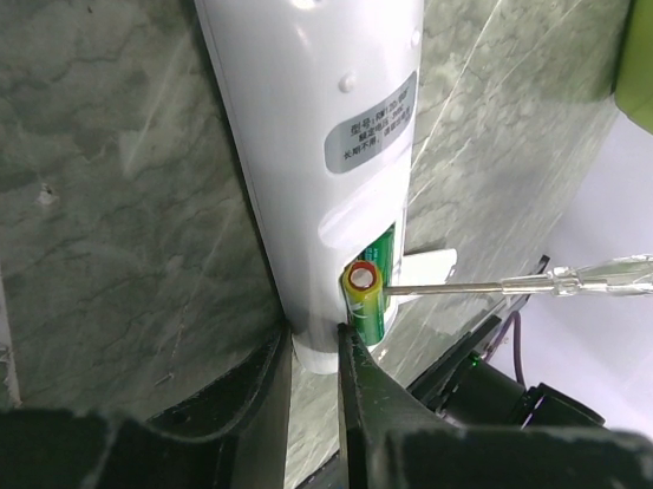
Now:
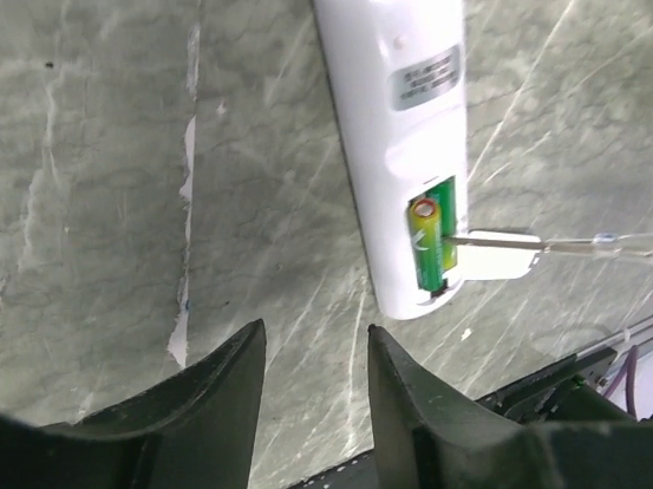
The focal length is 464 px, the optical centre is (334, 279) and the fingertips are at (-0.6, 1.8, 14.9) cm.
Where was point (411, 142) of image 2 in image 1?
[354, 205]
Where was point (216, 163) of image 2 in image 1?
[49, 280]
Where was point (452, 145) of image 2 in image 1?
[398, 195]
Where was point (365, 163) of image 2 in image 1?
[292, 242]
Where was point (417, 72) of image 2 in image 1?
[368, 121]
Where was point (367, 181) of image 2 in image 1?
[295, 260]
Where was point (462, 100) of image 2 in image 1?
[411, 138]
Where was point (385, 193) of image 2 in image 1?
[317, 268]
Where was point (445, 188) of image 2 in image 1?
[385, 240]
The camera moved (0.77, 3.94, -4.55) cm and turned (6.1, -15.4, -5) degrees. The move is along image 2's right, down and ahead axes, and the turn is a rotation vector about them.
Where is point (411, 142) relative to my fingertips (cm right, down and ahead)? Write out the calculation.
Same point in image 1: (354, 205)
Lens distortion: small
Without the rotation = (354, 205) rotated by (-6.1, 15.4, 5) degrees = (487, 260)
Shift in y = 260 - 142 = 118 px
Pixels from centre = 260 - 279 = -19 px
Depth = (focal length · move down - pixels from centre · move ahead) / shift = (464 · 3.94 - (-19) · (-4.55)) / 118 = (1828.16 - 86.45) / 118 = 1741.71 / 118 = 14.8 cm
Right of the camera = (x - centre x) · depth / focal length = (411 - 334) · 14.8 / 464 = 2.5 cm
Down from the camera = (y - centre y) · depth / focal length = (142 - 279) · 14.8 / 464 = -4.4 cm
From the fingertips = (right, down, depth) - fingertips = (2.5, -4.4, 14.8) - (-0.6, 1.8, 14.9) = (3.1, -6.2, -0.1) cm
Between the fingers? no
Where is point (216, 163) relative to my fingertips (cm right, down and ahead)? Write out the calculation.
Same point in image 1: (49, 280)
Lens distortion: small
Without the rotation = (49, 280) rotated by (-6.1, 15.4, 5) degrees = (198, 310)
Shift in y = 310 - 163 = 147 px
Pixels from centre = 310 - 279 = 31 px
Depth = (focal length · move down - pixels from centre · move ahead) / shift = (464 · 3.94 - 31 · (-4.55)) / 147 = (1828.16 - (-141.05)) / 147 = 1969.21 / 147 = 13.4 cm
Right of the camera = (x - centre x) · depth / focal length = (216 - 334) · 13.4 / 464 = -3.4 cm
Down from the camera = (y - centre y) · depth / focal length = (163 - 279) · 13.4 / 464 = -3.4 cm
From the fingertips = (right, down, depth) - fingertips = (-3.4, -3.4, 13.4) - (-0.6, 1.8, 14.9) = (-2.8, -5.2, -1.5) cm
Between the fingers? no
